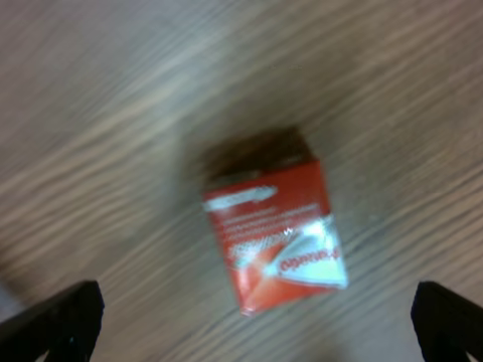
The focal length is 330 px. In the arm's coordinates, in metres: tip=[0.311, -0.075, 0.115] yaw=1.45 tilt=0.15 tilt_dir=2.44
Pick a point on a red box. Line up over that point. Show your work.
Red box: at (270, 212)
Spot straight below the gripper: (239, 191)
Offset right in the image ≈ 0.017 m
Offset up in the image ≈ -0.013 m
Image right, in the arm's axes = (cos(yaw), sin(yaw)) = (cos(1.45), sin(1.45)) = (0.121, 0.993)
Image up, in the arm's axes = (-sin(yaw), cos(yaw)) = (-0.993, 0.121)
Move = offset right × image right + offset up × image up = 0.017 × (0.121, 0.993) + (-0.013) × (-0.993, 0.121) = (0.015, 0.015) m
Goal = tip + move = (0.311, -0.075) + (0.015, 0.015) = (0.326, -0.060) m
Length of the move = √(0.015² + 0.015²) = 0.021 m
Already lined up (within 0.02 m)? 0.021 ≥ 0.02, so no
